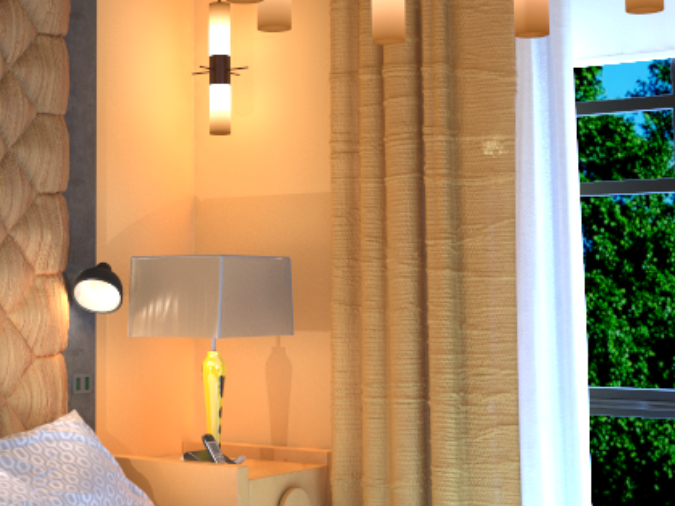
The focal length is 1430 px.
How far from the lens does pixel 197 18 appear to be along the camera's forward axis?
603cm

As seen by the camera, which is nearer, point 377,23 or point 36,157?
point 377,23

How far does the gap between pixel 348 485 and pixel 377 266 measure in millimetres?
823

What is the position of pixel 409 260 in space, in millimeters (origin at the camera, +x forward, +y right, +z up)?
(5256, 258, -24)

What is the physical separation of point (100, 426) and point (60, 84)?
132cm

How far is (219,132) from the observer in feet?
18.6

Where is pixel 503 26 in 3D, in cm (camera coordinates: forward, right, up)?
(515, 59, 81)

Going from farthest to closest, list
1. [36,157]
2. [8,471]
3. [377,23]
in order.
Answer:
[36,157]
[8,471]
[377,23]

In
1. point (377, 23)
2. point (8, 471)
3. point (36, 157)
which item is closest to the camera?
point (377, 23)

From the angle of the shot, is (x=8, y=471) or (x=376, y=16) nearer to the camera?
(x=376, y=16)

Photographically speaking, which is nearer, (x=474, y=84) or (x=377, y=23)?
(x=377, y=23)

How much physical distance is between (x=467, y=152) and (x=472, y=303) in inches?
21.3

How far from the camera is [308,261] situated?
5722 millimetres

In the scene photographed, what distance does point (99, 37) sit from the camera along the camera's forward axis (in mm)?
5492

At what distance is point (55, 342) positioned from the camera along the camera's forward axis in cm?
511

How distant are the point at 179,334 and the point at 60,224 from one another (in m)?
0.59

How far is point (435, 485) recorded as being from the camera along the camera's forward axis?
5179mm

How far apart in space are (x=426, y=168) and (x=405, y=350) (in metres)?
0.66

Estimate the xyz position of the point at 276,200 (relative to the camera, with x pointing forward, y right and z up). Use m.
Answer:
(5.81, -0.25, 0.21)

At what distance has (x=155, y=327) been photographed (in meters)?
5.22

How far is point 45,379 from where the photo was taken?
505 centimetres

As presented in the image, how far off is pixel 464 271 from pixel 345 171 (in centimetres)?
60

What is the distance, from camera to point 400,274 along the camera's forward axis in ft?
17.3
